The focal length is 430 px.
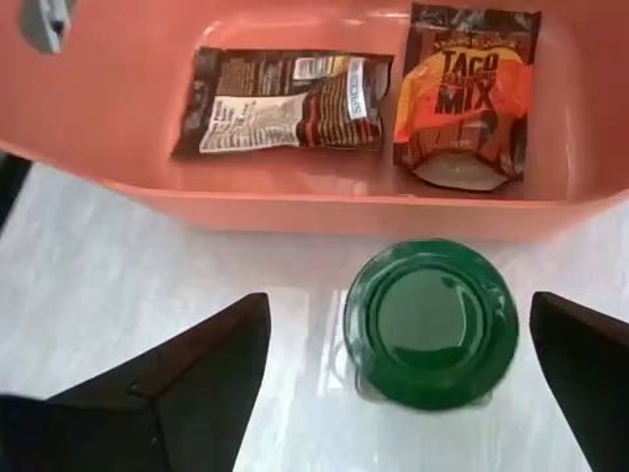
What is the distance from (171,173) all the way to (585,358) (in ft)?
0.756

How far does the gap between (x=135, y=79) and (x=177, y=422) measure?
21.7 cm

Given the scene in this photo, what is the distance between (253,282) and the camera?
229 mm

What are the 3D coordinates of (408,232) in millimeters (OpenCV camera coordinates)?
(45, -2, 200)

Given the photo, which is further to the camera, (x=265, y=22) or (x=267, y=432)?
(x=265, y=22)

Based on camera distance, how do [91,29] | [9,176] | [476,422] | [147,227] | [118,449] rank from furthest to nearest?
[9,176] > [147,227] > [91,29] > [476,422] > [118,449]

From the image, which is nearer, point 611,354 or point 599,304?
point 611,354

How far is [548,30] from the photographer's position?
0.239 m

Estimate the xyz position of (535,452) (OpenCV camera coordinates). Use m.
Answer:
(0.098, 0.096, 0.177)

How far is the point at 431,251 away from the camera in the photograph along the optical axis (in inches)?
4.25

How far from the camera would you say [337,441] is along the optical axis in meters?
0.195

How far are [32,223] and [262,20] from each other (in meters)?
0.184

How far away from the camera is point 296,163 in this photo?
0.246m

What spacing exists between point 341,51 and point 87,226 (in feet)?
0.593

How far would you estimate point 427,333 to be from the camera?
0.101 meters

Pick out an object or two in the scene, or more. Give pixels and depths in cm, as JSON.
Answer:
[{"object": "green-lidded jar", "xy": [431, 320], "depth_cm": 10.2}, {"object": "flat packets", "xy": [468, 89], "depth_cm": 22.8}]

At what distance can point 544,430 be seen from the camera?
0.179 m

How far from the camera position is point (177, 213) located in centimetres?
20.0
